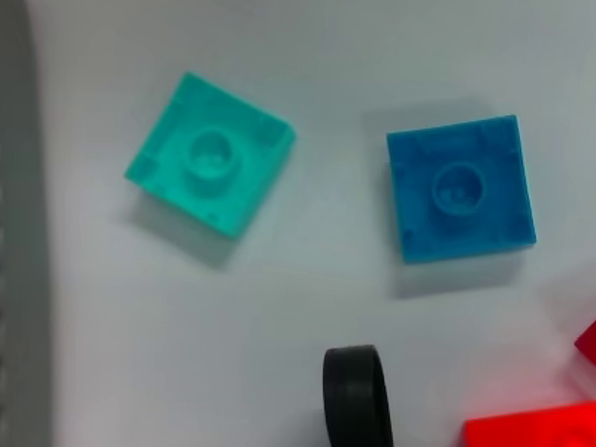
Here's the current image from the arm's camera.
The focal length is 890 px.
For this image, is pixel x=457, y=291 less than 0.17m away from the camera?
No
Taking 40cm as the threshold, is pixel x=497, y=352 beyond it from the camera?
No
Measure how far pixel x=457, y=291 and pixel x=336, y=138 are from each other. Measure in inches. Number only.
2.0
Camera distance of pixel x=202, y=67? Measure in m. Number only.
0.243
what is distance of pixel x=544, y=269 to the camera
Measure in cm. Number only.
21.5
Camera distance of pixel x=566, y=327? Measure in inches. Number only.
8.3
